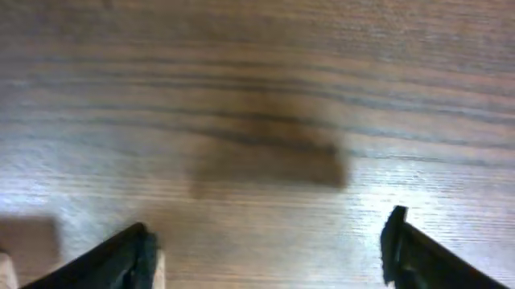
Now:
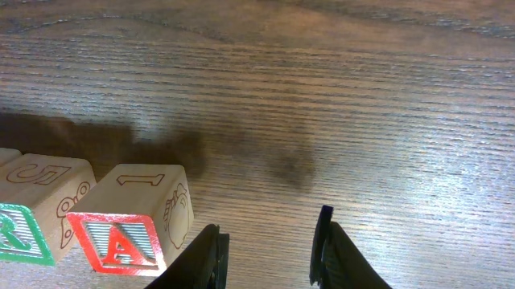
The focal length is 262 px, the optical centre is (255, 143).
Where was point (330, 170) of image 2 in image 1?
[234, 249]
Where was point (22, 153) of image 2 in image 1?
out of view
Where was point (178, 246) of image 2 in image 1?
out of view
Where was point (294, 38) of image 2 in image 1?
[192, 153]
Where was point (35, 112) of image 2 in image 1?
out of view
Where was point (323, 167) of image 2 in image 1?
[227, 247]
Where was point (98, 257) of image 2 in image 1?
out of view
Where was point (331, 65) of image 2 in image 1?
[222, 171]
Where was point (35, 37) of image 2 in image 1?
out of view
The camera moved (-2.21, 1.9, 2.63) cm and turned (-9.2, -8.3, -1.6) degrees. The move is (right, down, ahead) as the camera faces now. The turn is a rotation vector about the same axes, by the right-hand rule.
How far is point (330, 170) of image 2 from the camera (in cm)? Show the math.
Match in image 1: (234, 249)
Lens distortion: small
Corrected for the turn = (234, 249) rotated by (9.2, 8.3, 1.6) degrees = (270, 202)
Disparity in x = 270 − 330 = -60 px
Pixels from centre = 270 − 255 = 15 px
Depth = (focal length × move right − pixels from centre × move ahead) / disparity = (262 × (-2.21) − 15 × 2.63) / (-60) = (-579.02 − 39.45) / (-60) = -618.47 / (-60) = 10.3 cm
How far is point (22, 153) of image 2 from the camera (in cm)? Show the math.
Match in image 1: out of view, so can't triangulate
Depth ≈ 11.3 cm
